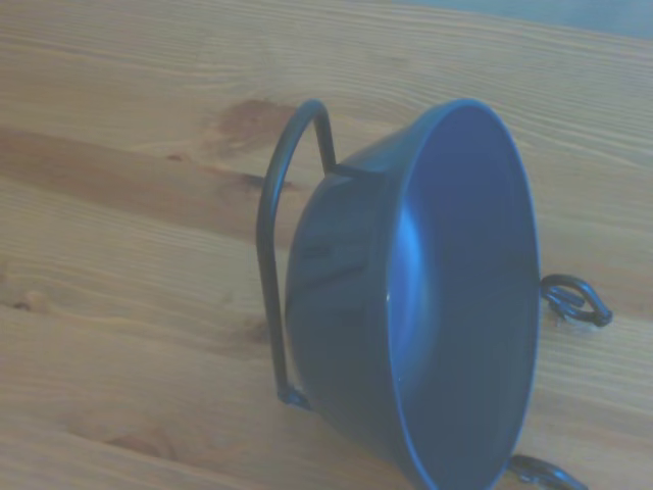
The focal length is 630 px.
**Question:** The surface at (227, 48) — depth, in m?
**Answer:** It's 0.360 meters away.

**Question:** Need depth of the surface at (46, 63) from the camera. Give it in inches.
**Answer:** About 14.2 inches from the camera.

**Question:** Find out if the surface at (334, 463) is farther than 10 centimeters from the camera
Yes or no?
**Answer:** Yes

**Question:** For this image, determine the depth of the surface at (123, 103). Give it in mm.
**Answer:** About 345 millimeters from the camera.

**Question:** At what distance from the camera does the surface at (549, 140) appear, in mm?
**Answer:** 323 millimeters, roughly.

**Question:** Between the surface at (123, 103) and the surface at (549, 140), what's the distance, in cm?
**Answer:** Close to 22.7 centimeters.

